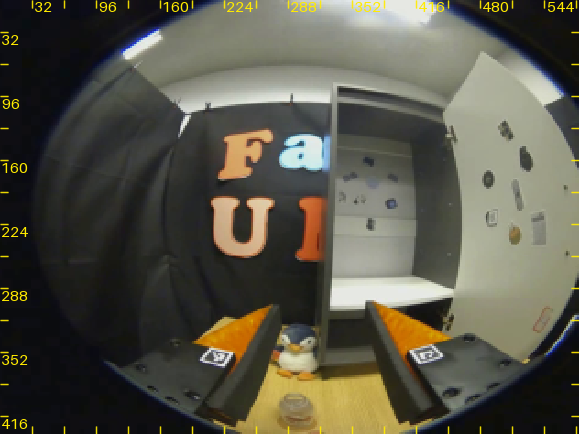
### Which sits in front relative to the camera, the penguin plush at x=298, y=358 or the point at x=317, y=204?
The penguin plush at x=298, y=358.

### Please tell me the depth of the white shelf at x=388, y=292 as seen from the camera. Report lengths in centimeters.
41.2 cm.

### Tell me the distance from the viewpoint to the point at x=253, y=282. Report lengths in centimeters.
77.9 cm.

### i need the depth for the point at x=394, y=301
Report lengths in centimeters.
34.5 cm.

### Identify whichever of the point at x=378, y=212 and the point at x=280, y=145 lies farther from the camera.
The point at x=280, y=145.

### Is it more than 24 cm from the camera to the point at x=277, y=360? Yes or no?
Yes.

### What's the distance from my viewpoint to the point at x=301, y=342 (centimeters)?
38.4 cm.

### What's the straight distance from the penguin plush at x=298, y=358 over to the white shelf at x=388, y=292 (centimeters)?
32.2 cm.

